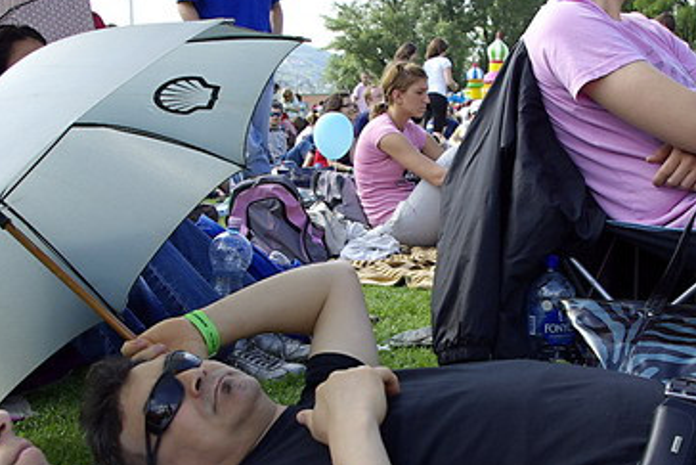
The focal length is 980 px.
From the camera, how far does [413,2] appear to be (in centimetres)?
6442

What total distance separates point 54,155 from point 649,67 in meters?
1.99

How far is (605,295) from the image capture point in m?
3.30

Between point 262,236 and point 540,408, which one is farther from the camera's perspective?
point 262,236

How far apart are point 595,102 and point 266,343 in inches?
76.3

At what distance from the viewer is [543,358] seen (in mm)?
3402

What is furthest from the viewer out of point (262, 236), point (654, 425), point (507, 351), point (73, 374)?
point (262, 236)

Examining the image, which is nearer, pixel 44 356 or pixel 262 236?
pixel 44 356

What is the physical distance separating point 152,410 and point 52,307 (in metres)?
1.18

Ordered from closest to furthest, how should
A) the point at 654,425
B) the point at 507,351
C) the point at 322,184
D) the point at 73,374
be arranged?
the point at 654,425
the point at 507,351
the point at 73,374
the point at 322,184

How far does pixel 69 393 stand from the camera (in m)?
4.44

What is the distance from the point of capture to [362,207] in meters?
9.03

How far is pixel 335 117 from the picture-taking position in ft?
42.7

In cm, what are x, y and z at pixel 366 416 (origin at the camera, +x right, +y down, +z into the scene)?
(4, 41, 214)

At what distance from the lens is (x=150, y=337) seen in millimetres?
2945

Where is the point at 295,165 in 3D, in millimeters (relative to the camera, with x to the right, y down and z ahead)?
(-759, -969, 14690)

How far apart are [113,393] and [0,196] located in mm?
559

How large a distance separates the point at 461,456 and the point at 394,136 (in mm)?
5562

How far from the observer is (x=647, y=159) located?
3.37 metres

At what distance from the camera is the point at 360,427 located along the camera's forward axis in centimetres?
211

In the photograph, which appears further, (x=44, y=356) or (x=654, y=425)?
(x=44, y=356)

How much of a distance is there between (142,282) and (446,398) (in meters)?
2.27

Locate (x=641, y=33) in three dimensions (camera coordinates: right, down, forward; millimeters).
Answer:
(1109, -747, 3693)
